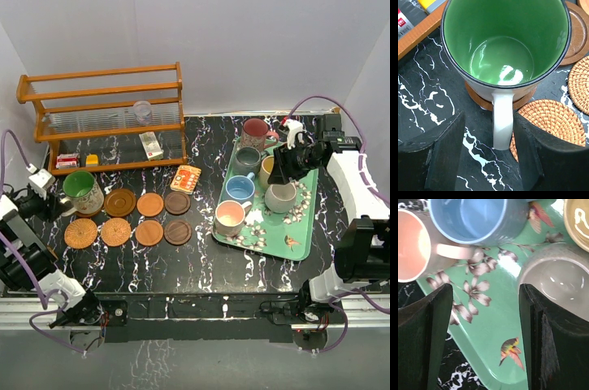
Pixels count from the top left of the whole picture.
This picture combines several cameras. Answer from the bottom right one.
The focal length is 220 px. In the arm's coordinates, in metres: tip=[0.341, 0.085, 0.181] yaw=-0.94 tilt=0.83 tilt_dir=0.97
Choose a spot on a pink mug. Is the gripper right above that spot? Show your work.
Pink mug: at (403, 244)
Spot straight below the gripper: (528, 263)
Error right in the picture ≈ -0.169 m
Error up in the picture ≈ 0.024 m
Picture right, in the arm's axes = (cos(yaw), sin(yaw)) = (cos(-0.94), sin(-0.94)) = (0.590, -0.808)
Picture up, in the arm's axes = (-sin(yaw), cos(yaw)) = (0.808, 0.590)
Move = error right * picture right + error up * picture up = -0.169 * (0.590, -0.808) + 0.024 * (0.808, 0.590) = (-0.080, 0.151) m
Target = tip + move = (0.341, 0.085) + (-0.080, 0.151) = (0.261, 0.236) m
Length of the move = sqrt((-0.080)^2 + 0.151^2) = 0.171 m
Lined up (within 0.02 m)? 0.171 >= 0.02, so no
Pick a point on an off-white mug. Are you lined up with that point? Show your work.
Off-white mug: at (563, 285)
Spot straight below the gripper: (528, 263)
Error right in the picture ≈ 0.048 m
Error up in the picture ≈ -0.028 m
Picture right, in the arm's axes = (cos(yaw), sin(yaw)) = (cos(-0.94), sin(-0.94)) = (0.590, -0.808)
Picture up, in the arm's axes = (-sin(yaw), cos(yaw)) = (0.808, 0.590)
Move = error right * picture right + error up * picture up = 0.048 * (0.590, -0.808) + (-0.028) * (0.808, 0.590) = (0.006, -0.055) m
Target = tip + move = (0.341, 0.085) + (0.006, -0.055) = (0.347, 0.030) m
Length of the move = sqrt(0.006^2 + (-0.055)^2) = 0.055 m
Lined up (within 0.02 m)? 0.055 >= 0.02, so no
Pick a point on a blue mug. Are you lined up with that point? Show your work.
Blue mug: at (469, 200)
Spot straight below the gripper: (528, 263)
Error right in the picture ≈ -0.084 m
Error up in the picture ≈ 0.087 m
Picture right, in the arm's axes = (cos(yaw), sin(yaw)) = (cos(-0.94), sin(-0.94)) = (0.590, -0.808)
Picture up, in the arm's axes = (-sin(yaw), cos(yaw)) = (0.808, 0.590)
Move = error right * picture right + error up * picture up = -0.084 * (0.590, -0.808) + 0.087 * (0.808, 0.590) = (0.021, 0.119) m
Target = tip + move = (0.341, 0.085) + (0.021, 0.119) = (0.362, 0.204) m
Length of the move = sqrt(0.021^2 + 0.119^2) = 0.121 m
Lined up (within 0.02 m)? 0.121 >= 0.02, so no
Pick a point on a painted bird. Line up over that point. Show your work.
Painted bird: at (511, 350)
Spot straight below the gripper: (528, 263)
Error right in the picture ≈ -0.024 m
Error up in the picture ≈ -0.135 m
Picture right, in the arm's axes = (cos(yaw), sin(yaw)) = (cos(-0.94), sin(-0.94)) = (0.590, -0.808)
Picture up, in the arm's axes = (-sin(yaw), cos(yaw)) = (0.808, 0.590)
Move = error right * picture right + error up * picture up = -0.024 * (0.590, -0.808) + (-0.135) * (0.808, 0.590) = (-0.123, -0.060) m
Target = tip + move = (0.341, 0.085) + (-0.123, -0.060) = (0.218, 0.025) m
Length of the move = sqrt((-0.123)^2 + (-0.060)^2) = 0.137 m
Already lined up (within 0.02 m)? 0.137 >= 0.02, so no
